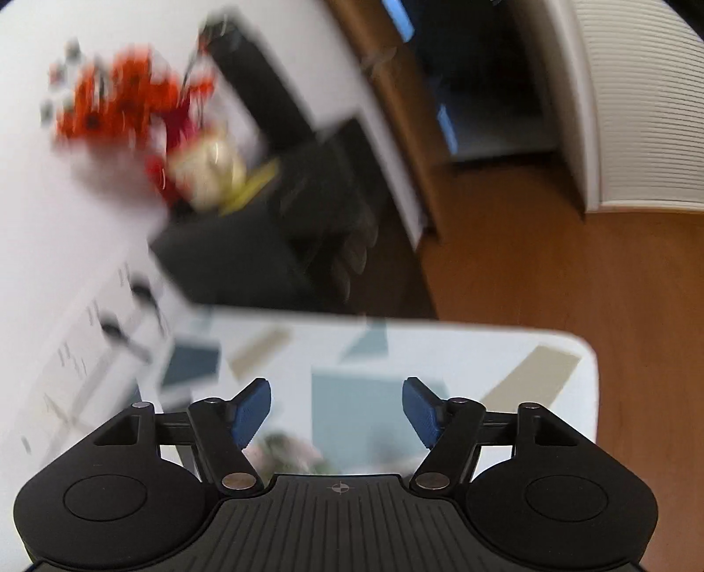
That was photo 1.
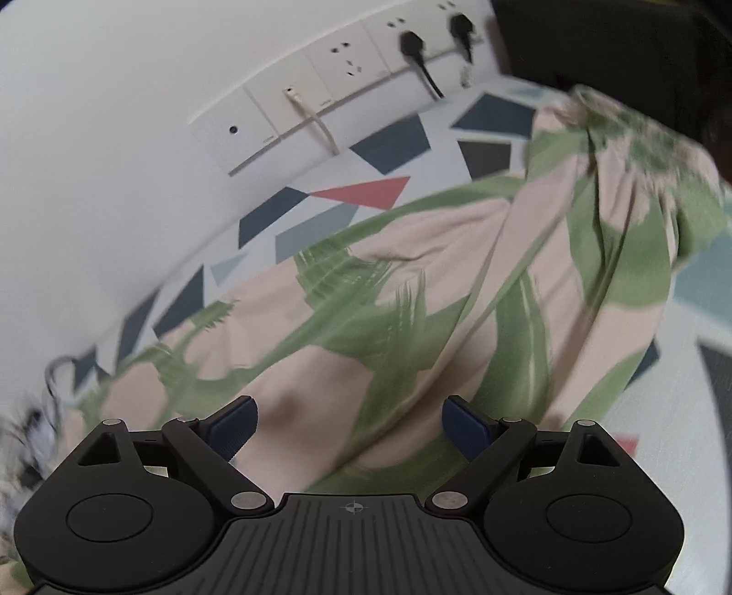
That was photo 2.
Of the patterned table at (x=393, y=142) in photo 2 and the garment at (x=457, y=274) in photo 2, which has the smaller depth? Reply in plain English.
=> In the comparison between the patterned table at (x=393, y=142) in photo 2 and the garment at (x=457, y=274) in photo 2, the closer to the camera is the garment.
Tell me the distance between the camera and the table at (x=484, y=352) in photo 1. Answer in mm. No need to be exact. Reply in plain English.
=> Seen from the camera, the table at (x=484, y=352) in photo 1 lies at a depth of 248 millimetres.
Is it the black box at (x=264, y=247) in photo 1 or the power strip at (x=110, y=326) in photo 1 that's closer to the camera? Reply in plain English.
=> Between the black box at (x=264, y=247) in photo 1 and the power strip at (x=110, y=326) in photo 1, the lens is nearest to the black box.
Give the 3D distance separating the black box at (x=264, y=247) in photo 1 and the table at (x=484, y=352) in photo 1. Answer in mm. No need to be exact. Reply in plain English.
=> Taking depth into account, the black box at (x=264, y=247) in photo 1 and the table at (x=484, y=352) in photo 1 are 245 millimetres apart.
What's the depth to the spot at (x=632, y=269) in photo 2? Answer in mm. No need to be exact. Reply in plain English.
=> In camera coordinates, the spot at (x=632, y=269) in photo 2 has a depth of 138 millimetres.
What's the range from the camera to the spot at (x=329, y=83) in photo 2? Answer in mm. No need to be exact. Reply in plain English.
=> Seen from the camera, the spot at (x=329, y=83) in photo 2 lies at a depth of 358 millimetres.
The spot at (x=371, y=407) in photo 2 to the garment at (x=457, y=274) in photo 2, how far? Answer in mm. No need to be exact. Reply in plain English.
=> The actual distance between the spot at (x=371, y=407) in photo 2 and the garment at (x=457, y=274) in photo 2 is close to 104 millimetres.
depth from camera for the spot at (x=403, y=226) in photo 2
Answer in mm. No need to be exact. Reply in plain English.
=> From where the picture was taken, the spot at (x=403, y=226) in photo 2 is about 268 millimetres away.
